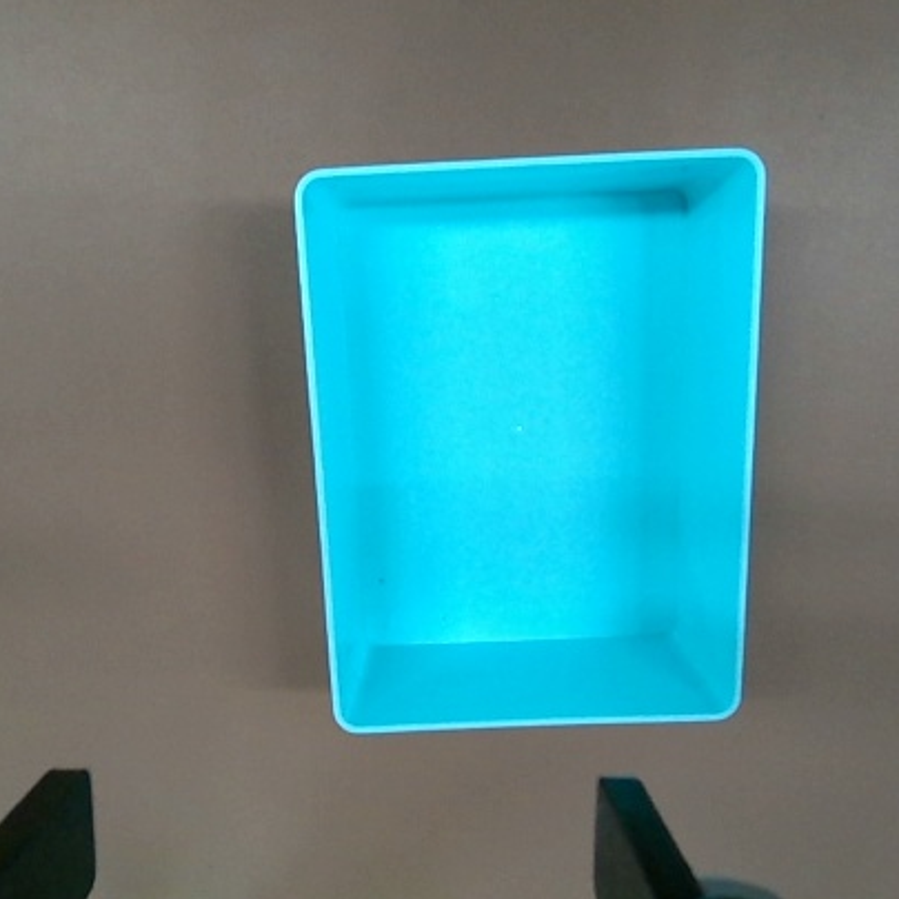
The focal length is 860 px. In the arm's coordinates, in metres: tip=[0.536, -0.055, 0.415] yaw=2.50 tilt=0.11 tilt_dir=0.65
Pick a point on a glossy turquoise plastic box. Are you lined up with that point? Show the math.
Glossy turquoise plastic box: at (533, 329)
Spot straight below the gripper: (404, 431)
Offset right in the picture ≈ 0.084 m
Offset up in the picture ≈ 0.066 m
Picture right, in the arm's axes = (cos(yaw), sin(yaw)) = (cos(2.50), sin(2.50)) = (-0.801, 0.598)
Picture up, in the arm's axes = (-sin(yaw), cos(yaw)) = (-0.598, -0.801)
Move = offset right × picture right + offset up × picture up = 0.084 × (-0.801, 0.598) + 0.066 × (-0.598, -0.801) = (-0.107, -0.003) m
New position = tip + move = (0.536, -0.055) + (-0.107, -0.003) = (0.429, -0.058) m
Length of the move = √((-0.107)² + (-0.003)²) = 0.107 m
Lined up (within 0.02 m)? 0.107 ≥ 0.02, so no
